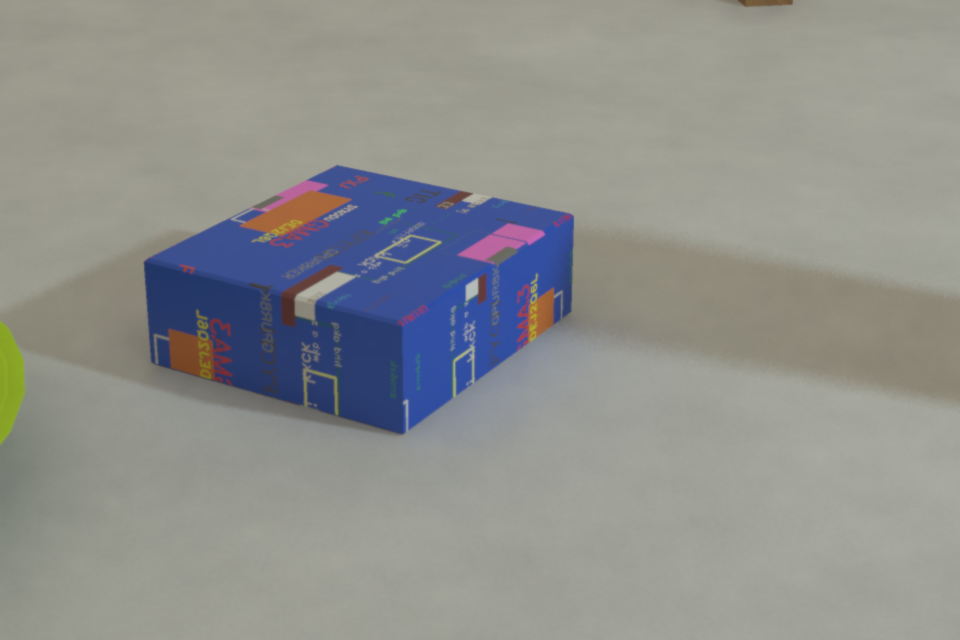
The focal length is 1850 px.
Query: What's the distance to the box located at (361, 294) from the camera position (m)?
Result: 0.405
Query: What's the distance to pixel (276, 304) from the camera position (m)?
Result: 0.408
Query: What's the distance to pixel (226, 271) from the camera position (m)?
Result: 0.417
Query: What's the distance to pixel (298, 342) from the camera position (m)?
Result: 0.408
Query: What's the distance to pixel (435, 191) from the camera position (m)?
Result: 0.466
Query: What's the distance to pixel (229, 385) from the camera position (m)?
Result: 0.425
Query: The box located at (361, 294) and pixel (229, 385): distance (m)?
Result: 0.042
